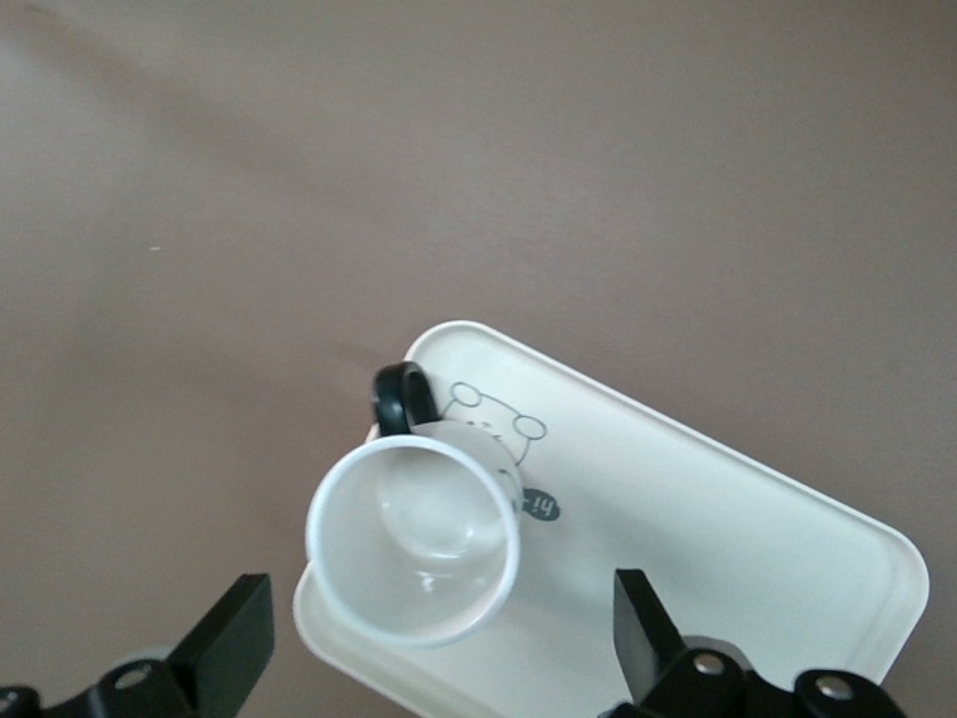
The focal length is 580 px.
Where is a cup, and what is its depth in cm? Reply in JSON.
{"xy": [416, 540], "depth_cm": 34.4}
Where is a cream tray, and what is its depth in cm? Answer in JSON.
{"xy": [718, 516], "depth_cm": 32.2}
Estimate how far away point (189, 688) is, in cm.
11.0
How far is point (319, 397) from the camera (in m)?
0.349
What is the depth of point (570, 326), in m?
0.329
